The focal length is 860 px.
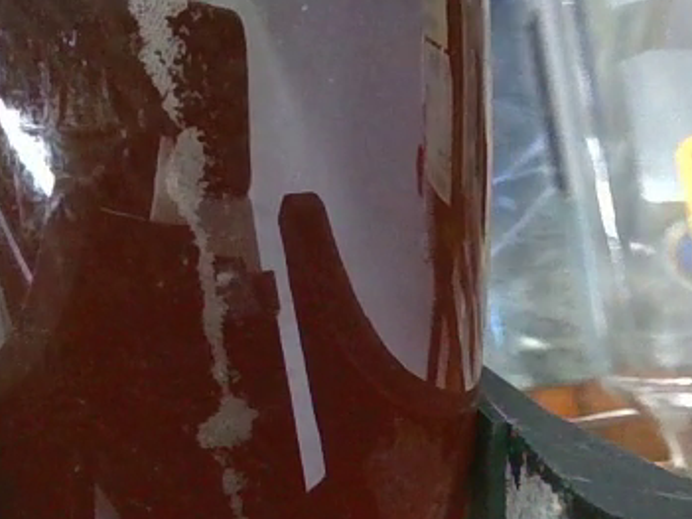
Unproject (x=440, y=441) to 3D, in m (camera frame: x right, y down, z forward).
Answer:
(0.010, 0.020, 0.098)

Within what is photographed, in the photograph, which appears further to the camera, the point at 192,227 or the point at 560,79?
the point at 560,79

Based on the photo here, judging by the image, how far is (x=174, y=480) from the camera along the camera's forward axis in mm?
82

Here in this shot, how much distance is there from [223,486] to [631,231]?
0.622ft

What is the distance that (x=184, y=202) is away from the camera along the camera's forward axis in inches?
3.01

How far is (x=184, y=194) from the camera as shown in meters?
0.076

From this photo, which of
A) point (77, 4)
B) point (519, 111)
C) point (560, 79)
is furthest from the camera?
point (519, 111)

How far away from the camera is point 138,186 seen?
0.248 ft

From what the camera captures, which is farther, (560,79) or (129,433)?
(560,79)

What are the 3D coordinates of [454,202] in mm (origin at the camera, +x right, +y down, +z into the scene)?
(11, -6, 94)

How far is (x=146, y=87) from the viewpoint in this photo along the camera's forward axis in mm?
74

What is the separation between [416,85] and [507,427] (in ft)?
0.136

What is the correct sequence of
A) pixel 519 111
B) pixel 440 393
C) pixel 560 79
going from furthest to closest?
pixel 519 111
pixel 560 79
pixel 440 393

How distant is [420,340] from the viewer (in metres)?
0.091

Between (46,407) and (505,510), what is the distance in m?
0.051

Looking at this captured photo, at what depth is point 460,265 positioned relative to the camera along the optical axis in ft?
0.315

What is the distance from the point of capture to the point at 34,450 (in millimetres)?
85

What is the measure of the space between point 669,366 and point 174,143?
209mm

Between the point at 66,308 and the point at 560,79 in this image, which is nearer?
the point at 66,308

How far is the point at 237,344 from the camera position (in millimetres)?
80

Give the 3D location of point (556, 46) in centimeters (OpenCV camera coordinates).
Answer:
(5.9, -6.1, 24.9)

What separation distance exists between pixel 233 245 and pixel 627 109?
190 mm
